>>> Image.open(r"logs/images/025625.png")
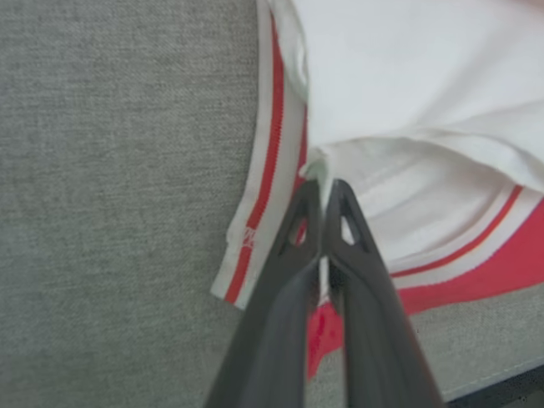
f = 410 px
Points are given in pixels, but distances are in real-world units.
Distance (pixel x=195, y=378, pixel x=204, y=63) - 100mm.
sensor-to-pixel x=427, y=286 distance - 150mm.
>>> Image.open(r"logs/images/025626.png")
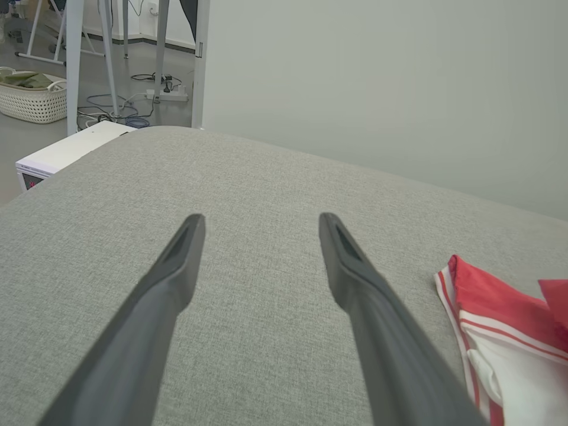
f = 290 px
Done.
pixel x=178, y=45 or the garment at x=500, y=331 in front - The garment at x=500, y=331.
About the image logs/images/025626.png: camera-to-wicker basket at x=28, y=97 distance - 985mm.
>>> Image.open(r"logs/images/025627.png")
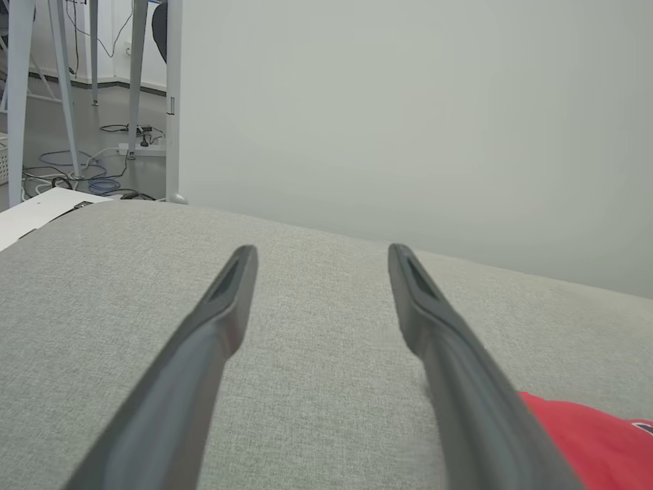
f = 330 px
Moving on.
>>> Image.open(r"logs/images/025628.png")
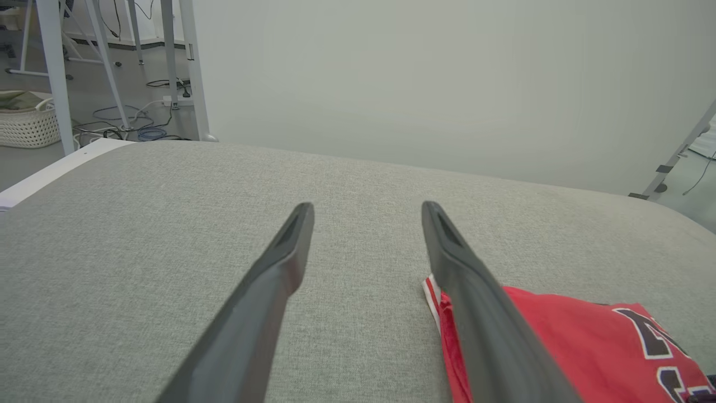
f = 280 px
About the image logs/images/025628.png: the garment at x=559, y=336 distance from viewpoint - 187mm.
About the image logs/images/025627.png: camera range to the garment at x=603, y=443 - 234mm.
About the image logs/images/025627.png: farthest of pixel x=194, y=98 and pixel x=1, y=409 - Pixel x=194, y=98.
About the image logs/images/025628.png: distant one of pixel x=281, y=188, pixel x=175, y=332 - Pixel x=281, y=188.
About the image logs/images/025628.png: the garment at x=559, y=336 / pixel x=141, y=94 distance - 2087mm.
